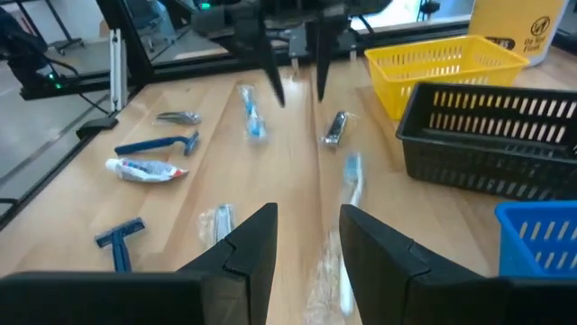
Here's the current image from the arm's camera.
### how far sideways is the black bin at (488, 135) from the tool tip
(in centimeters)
Approximately 20.4 cm right.

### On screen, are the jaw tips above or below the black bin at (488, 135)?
The jaw tips appear below the black bin at (488, 135) in the picture.

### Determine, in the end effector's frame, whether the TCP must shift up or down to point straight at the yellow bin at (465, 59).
In the gripper frame, the vertical direction toward the yellow bin at (465, 59) is up.

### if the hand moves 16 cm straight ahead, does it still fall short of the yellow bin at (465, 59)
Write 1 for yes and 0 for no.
1

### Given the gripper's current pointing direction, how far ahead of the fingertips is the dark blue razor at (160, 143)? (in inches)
Approx. 10.4 in.

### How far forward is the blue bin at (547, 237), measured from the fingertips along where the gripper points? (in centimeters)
Approximately 5.0 cm.

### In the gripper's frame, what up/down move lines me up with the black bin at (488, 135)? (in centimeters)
The gripper's vertical error to the black bin at (488, 135), expressed in its own frame, is 2.4 cm down.

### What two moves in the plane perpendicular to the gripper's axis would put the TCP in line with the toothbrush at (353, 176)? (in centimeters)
In the gripper frame, pointing the fingers straight at the toothbrush at (353, 176) calls for a shift of 5.5 cm right and 5.4 cm down.

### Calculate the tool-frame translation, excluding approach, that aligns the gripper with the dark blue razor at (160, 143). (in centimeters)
It's 17.1 cm left and 5.0 cm down in the gripper's frame.

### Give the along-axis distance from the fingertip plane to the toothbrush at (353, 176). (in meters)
0.165 m in the pointing direction.

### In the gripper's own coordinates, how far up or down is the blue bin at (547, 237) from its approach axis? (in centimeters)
The up/down offset of the blue bin at (547, 237) from the tool axis, in the gripper's own frame, is 4.5 cm down.

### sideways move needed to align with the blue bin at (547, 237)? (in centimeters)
Just about 14.5 cm right.

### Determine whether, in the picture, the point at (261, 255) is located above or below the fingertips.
In the picture, the point at (261, 255) is below the fingertips.

